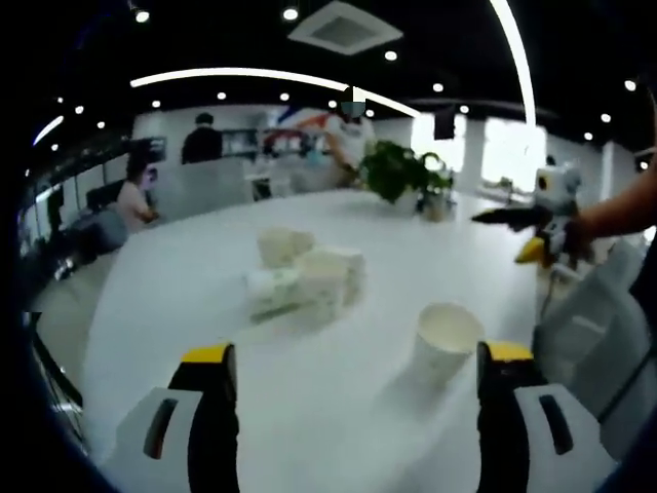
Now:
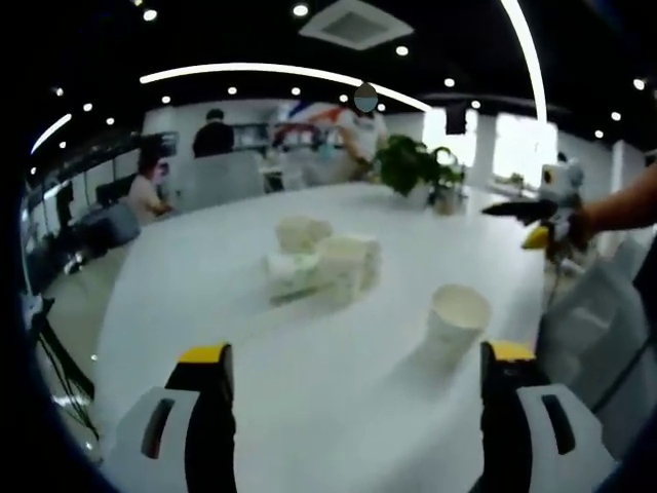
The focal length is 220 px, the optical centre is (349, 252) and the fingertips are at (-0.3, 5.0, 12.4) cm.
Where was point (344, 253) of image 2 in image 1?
[324, 269]
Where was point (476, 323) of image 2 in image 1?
[465, 345]
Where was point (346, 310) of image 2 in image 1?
[329, 328]
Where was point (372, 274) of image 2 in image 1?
[355, 290]
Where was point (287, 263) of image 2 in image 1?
[267, 279]
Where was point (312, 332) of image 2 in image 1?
[293, 352]
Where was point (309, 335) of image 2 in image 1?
[289, 355]
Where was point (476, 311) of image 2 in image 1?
[466, 332]
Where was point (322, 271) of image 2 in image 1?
[303, 288]
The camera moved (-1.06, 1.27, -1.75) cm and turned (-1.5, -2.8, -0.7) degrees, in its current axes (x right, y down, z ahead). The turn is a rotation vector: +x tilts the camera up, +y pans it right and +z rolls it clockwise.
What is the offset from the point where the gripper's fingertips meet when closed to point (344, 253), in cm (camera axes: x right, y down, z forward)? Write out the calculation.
Match in image 1: (324, 269)
Lens distortion: small
With the camera's turn undone = (324, 269) rotated by (1.5, 2.8, 0.7) degrees = (335, 263)
Shift in y = 263 - 253 = 10 px
Pixels from centre = 263 - 252 = 11 px
Depth = (focal length * move down - pixels from centre * move ahead) / shift = (220 * 1.27 - 11 * (-1.75)) / 10 = (279.4 - (-19.25)) / 10 = 298.65 / 10 = 29.9 cm
Right of the camera = (x - centre x) * depth / focal length = (344 - 349) * 29.9 / 220 = -0.7 cm
Down from the camera = (y - centre y) * depth / focal length = (253 - 252) * 29.9 / 220 = 0.1 cm
Offset = (right, down, depth) - fingertips = (-0.7, 0.1, 29.9) - (-0.3, 5.0, 12.4) = (-0.4, -4.9, 17.5) cm
Would the fingertips close on that exact spot? no
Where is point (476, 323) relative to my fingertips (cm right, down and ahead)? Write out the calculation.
Match in image 1: (465, 345)
Lens distortion: too large to triangulate
Estimated depth ~ 18.1 cm
Right of the camera ~ 12.4 cm
Down from the camera ~ 6.9 cm
Offset = (right, down, depth) - fingertips = (12.4, 6.9, 18.1) - (-0.3, 5.0, 12.4) = (12.7, 1.9, 5.7) cm
Would the fingertips close on that exact spot? no
